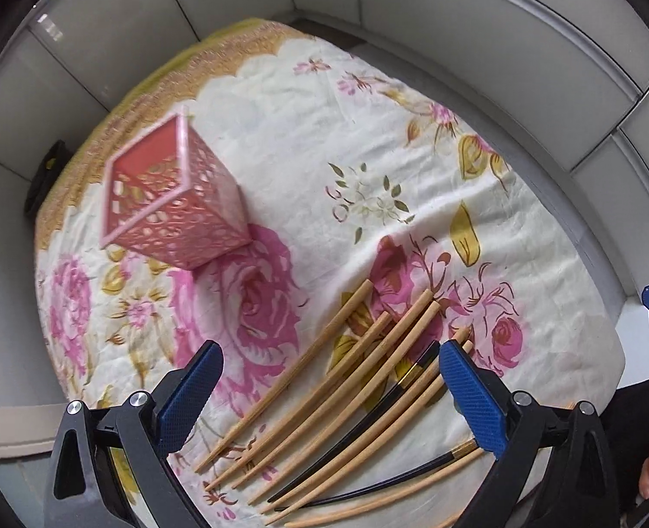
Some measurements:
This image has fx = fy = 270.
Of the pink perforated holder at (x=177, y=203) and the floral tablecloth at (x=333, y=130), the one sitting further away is the floral tablecloth.
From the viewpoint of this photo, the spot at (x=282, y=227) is twenty-two centimetres away.
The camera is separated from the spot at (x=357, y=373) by eighteen centimetres.
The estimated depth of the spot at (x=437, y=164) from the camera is twenty-one centimetres.
